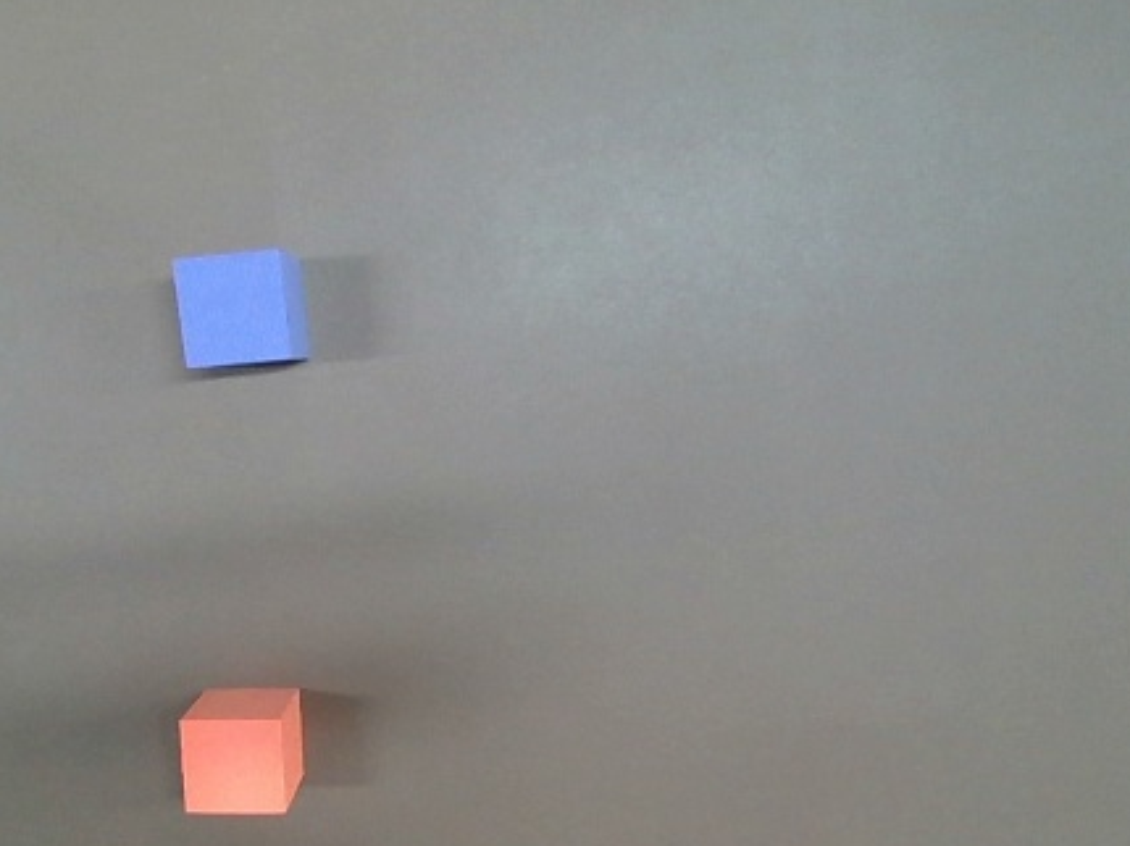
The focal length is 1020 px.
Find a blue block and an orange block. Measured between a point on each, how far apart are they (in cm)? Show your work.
Blue block: at (240, 300), depth ≈ 56.4 cm
Orange block: at (240, 734), depth ≈ 60.9 cm
Offset across the image ≈ 24.9 cm
Depth offset = 60.9 - 56.4 = 4.5 cm
Straight-line distance = √(offset across the image² + depth offset²) = √(24.9² + 4.5²) = 25.3 cm
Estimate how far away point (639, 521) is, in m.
0.637
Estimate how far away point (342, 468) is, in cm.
63.7
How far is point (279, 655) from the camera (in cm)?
66.2
